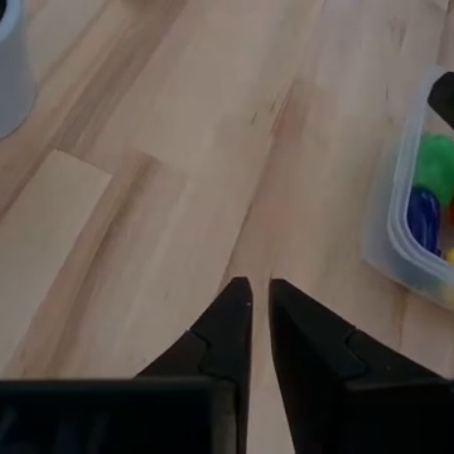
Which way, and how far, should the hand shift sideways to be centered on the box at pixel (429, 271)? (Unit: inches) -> Best guess: 4.5 in right.
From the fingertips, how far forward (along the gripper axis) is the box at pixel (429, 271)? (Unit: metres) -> 0.126 m more.
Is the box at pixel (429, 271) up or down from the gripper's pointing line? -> It's down in the gripper's frame.
